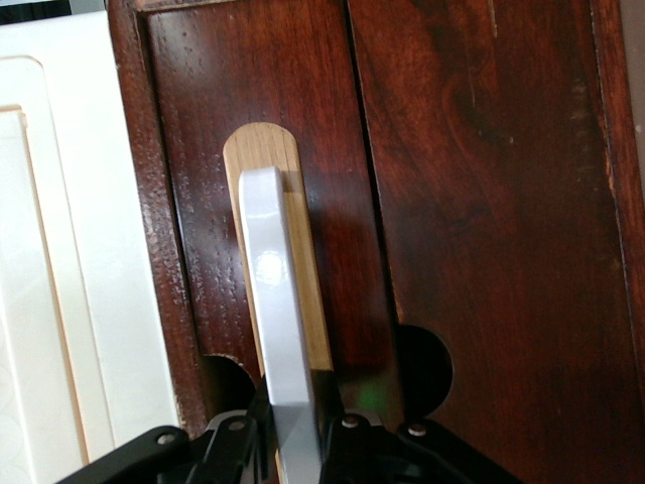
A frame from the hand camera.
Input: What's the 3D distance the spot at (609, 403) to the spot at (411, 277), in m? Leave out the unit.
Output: 0.096
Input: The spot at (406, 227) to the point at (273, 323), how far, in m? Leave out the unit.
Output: 0.064
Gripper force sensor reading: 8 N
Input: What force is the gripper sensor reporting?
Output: The gripper force sensor is reporting 8 N.
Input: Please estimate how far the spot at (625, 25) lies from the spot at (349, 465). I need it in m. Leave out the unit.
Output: 0.181
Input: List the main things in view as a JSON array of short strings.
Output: ["black gripper fingers", "white bar", "light wooden strip", "dark reddish-brown wooden panels", "white panelled surface"]
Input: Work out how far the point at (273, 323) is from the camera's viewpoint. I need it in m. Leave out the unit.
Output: 0.130
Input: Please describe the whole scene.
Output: A gripper with black fingers reaches in from the bottom of the photo, near a glossy white bar and a light wooden strip with a rounded end. Behind them is a dark reddish-brown wooden surface with panels and dark round cutouts. A white panelled surface is on the left.
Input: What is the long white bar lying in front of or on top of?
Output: The long white bar is over a light wooden strip with a rounded end.
